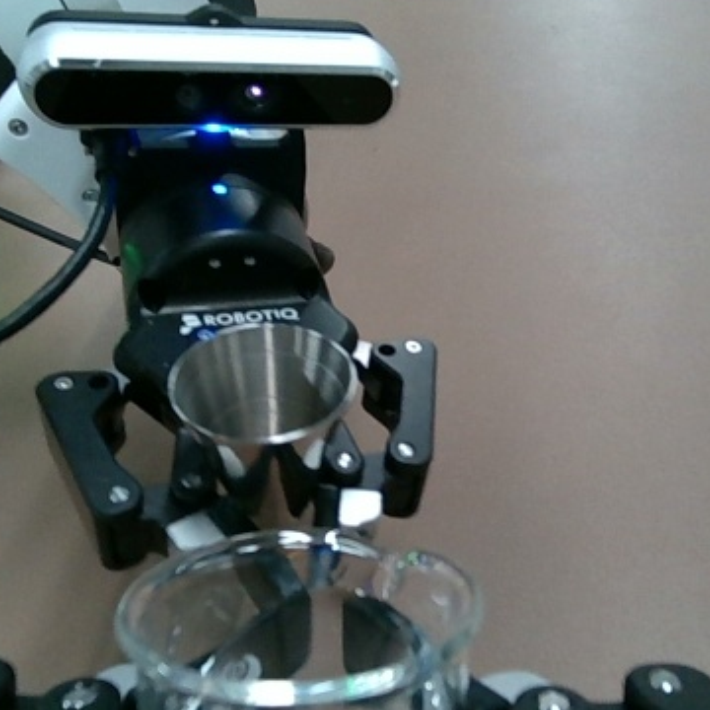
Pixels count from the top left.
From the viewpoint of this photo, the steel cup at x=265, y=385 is 211 mm away.
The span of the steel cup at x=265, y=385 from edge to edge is 45 mm.
